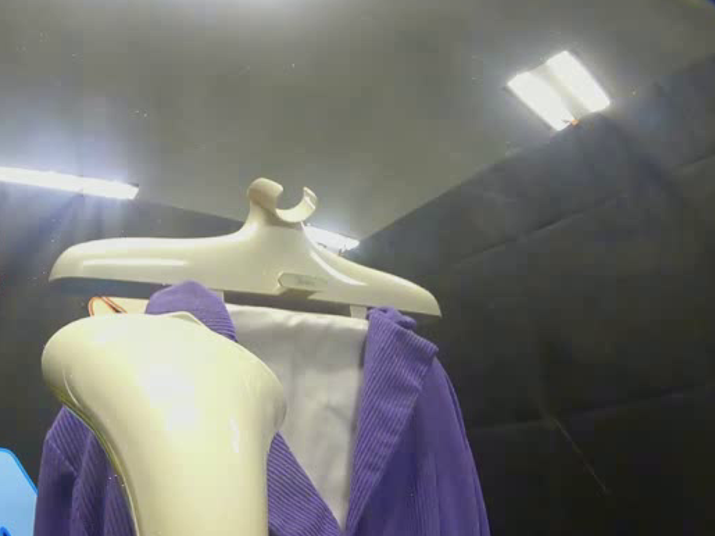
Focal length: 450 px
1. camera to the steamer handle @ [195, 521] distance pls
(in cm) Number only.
9
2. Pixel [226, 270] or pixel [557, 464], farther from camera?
pixel [557, 464]
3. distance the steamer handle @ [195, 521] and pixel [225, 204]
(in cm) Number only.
315
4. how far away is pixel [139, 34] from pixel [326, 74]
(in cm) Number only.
90
